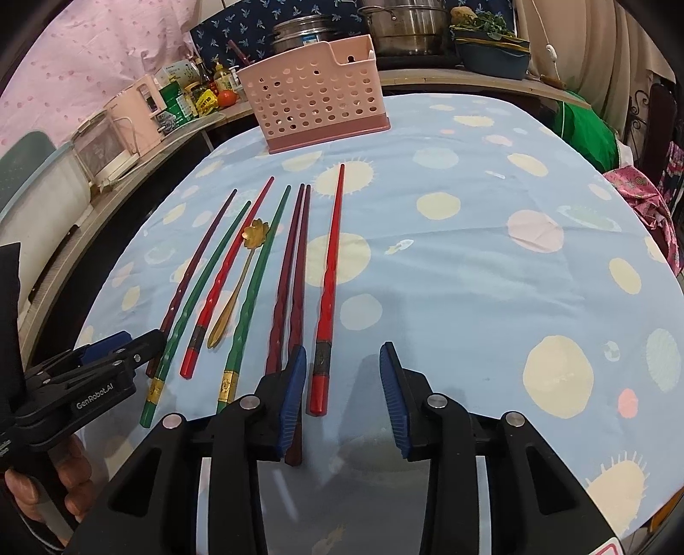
Which is nearer to us in this shot, the point at x=201, y=90 or the point at x=138, y=247?
The point at x=138, y=247
Which is nearer to us in this shot, the point at x=325, y=124 or the point at x=374, y=421?
The point at x=374, y=421
Which is nearer to us in this shot, the point at x=347, y=129 or the point at x=177, y=365?
The point at x=177, y=365
what is distance of the point at x=227, y=474 to the camera
About 4.8 centimeters
What's the 3D distance the point at x=177, y=365 to the point at x=138, y=247?
About 25.5 centimeters
What's the straight distance from the point at x=325, y=124 over to the point at x=347, y=129?
About 3.1 centimeters
